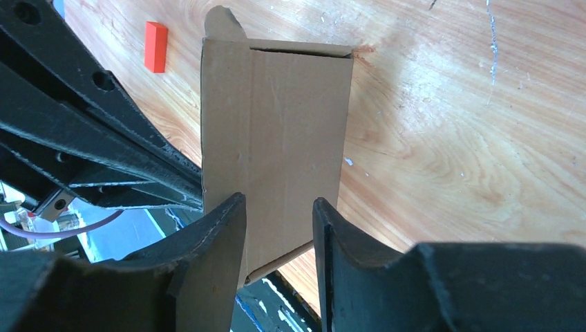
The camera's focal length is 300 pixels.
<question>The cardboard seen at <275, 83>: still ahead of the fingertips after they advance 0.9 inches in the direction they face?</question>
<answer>Yes.</answer>
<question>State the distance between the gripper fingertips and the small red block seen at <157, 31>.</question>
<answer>About 27.1 centimetres.</answer>
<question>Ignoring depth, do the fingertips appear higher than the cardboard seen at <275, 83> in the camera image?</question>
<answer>No.</answer>
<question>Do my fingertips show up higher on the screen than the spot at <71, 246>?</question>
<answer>Yes.</answer>
